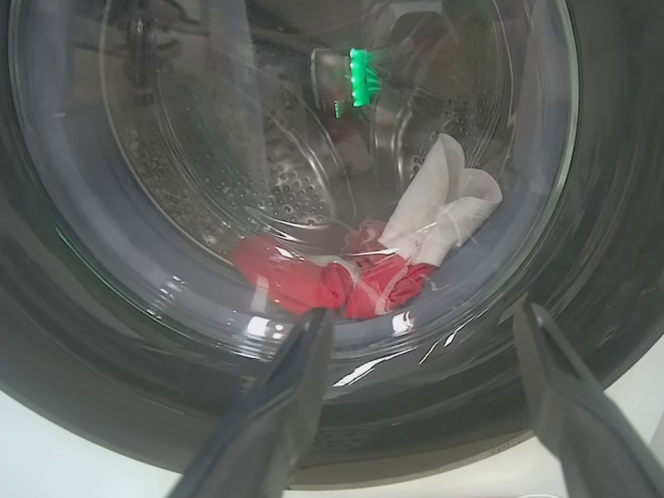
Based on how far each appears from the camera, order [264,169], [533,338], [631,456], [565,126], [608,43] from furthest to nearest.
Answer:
[264,169] > [565,126] > [608,43] > [533,338] > [631,456]

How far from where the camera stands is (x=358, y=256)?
15.26 inches

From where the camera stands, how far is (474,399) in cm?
29.3

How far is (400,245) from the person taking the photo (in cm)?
37.8

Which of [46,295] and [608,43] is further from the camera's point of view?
[46,295]

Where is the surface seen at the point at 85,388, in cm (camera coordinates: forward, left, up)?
(30.8, 15.2, -8.8)

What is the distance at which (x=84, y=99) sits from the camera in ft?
1.015

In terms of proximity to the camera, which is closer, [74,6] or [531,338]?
[531,338]

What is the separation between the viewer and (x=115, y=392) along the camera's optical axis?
0.311m

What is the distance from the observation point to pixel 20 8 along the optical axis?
25.4 cm

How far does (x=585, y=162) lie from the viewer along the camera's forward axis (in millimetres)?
243

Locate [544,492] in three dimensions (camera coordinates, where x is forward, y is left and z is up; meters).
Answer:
(0.396, -0.205, -0.240)

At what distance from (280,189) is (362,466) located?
224mm

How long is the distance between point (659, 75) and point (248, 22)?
256 millimetres

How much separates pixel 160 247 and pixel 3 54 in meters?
0.144

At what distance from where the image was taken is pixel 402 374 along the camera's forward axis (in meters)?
0.314

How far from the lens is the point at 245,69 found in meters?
0.344

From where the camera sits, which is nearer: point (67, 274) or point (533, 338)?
point (533, 338)

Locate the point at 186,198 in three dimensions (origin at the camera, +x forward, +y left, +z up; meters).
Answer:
(0.385, 0.111, 0.039)

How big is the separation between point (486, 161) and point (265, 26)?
0.604 ft

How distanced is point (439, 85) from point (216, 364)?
25.5 cm

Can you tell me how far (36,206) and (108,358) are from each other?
98 millimetres

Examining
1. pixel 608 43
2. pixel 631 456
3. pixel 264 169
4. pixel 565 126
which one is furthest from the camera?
pixel 264 169
